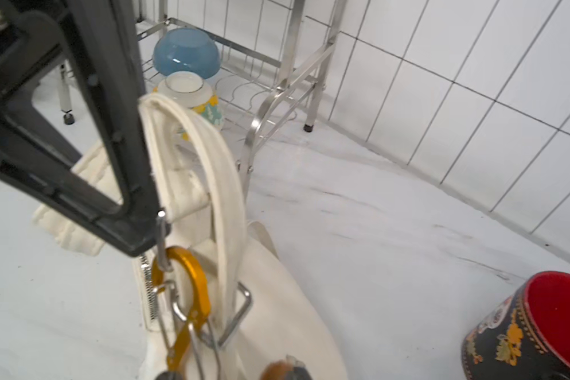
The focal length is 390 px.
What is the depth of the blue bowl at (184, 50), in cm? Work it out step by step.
Physical size ≈ 10.3 cm
Edge pixels: (154, 50), (219, 54)
Apparent size = sqrt((219 - 154)^2 + (54 - 50)^2) = 65 px
Distance = focal length * physical size / apparent size = 390 * 10.3 / 65 = 61.8 cm
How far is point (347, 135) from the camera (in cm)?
69.9
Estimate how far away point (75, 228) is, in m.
0.13
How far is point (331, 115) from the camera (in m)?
0.70
